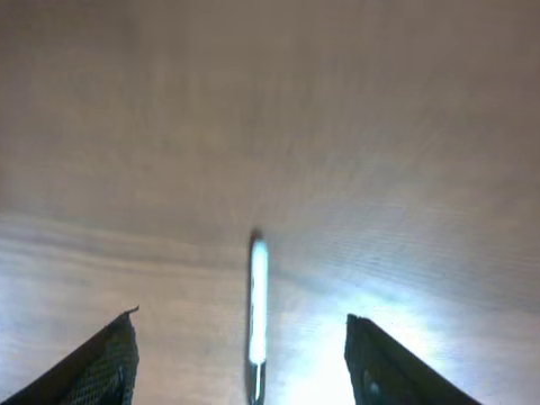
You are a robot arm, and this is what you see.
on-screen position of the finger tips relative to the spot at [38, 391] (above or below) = above
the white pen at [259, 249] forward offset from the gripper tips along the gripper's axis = 13.5 cm
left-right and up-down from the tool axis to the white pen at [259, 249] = 0.9 cm to the right; 5.8 cm down
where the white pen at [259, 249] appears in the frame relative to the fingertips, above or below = above
